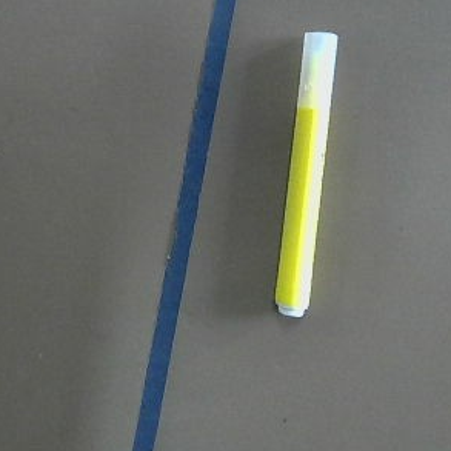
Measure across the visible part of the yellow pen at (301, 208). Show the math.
Real span ~ 13.2 cm
Endpoints: (290, 316), (321, 33)
Apparent span = sqrt((321 - 290)**2 + (316 - 33)**2) = 285 px
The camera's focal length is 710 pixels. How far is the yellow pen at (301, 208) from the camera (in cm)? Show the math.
Depth = focal length * real span / apparent span = 710 * 13.2 / 285 = 32.9 cm
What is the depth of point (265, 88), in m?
0.341
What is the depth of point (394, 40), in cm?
34.0
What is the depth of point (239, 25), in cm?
34.1
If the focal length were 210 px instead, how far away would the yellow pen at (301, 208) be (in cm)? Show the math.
Depth = focal length * real span / apparent span = 210 * 13.2 / 285 = 9.7 cm
